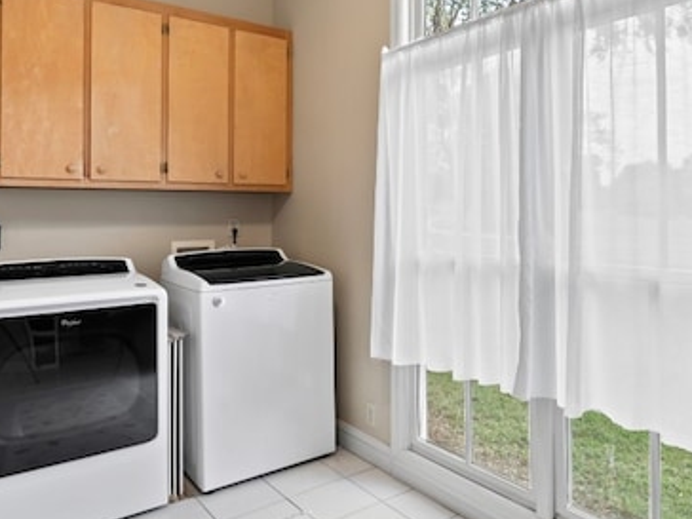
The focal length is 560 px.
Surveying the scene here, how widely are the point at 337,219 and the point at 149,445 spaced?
134cm

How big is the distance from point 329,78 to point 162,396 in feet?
5.80

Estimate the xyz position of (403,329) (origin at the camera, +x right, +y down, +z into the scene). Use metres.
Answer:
(0.27, 0.30, 2.44)

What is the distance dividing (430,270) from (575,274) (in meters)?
0.71

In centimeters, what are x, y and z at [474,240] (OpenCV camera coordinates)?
(50, -7, 208)

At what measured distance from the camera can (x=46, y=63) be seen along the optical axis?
274 centimetres

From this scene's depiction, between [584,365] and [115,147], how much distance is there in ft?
7.89

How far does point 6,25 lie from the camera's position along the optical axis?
2.65 meters

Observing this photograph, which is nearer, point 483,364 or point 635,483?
point 635,483

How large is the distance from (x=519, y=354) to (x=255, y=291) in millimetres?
1338

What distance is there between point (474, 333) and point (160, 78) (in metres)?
2.08

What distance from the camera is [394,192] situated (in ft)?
8.08

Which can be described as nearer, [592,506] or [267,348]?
[592,506]

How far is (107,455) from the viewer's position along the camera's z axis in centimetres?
253

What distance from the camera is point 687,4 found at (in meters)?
1.34

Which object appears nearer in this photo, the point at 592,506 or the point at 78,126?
the point at 592,506

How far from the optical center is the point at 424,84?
2.26 m

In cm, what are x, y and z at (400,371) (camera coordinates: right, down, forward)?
(27, 52, 267)

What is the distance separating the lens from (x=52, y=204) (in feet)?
10.2

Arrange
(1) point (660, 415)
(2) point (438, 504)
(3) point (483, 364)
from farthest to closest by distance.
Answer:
(2) point (438, 504) → (3) point (483, 364) → (1) point (660, 415)

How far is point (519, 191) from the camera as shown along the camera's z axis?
73.1 inches

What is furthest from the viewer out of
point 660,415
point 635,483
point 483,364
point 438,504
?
point 438,504

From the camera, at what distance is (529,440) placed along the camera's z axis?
210cm
